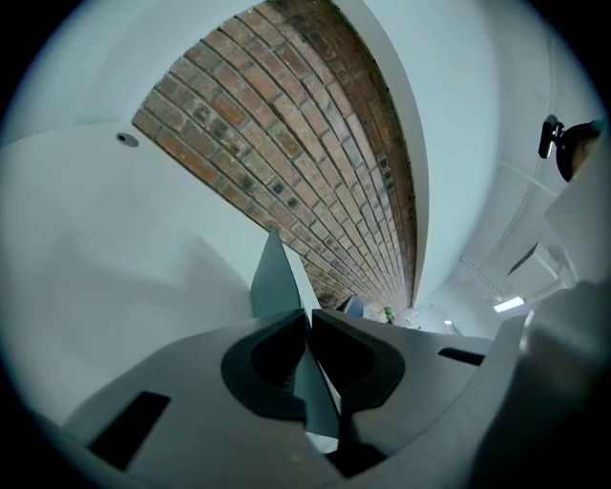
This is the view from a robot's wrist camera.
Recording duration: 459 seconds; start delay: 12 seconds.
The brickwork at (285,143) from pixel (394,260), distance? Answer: 1.230 m
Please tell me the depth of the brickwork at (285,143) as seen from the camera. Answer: 0.397 m
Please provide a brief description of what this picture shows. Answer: A fisheye view shows a gripper with black fingers and a flat grey-green object near a smooth white surface, with exposed brickwork and a bright room beyond.
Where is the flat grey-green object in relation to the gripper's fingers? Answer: It is between the two black fingers of the gripper.
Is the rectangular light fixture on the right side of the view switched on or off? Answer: The light fixture is switched on.
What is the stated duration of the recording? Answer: The stated duration of the recording is 459 seconds.
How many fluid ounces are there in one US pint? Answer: 16 US fluid ounces
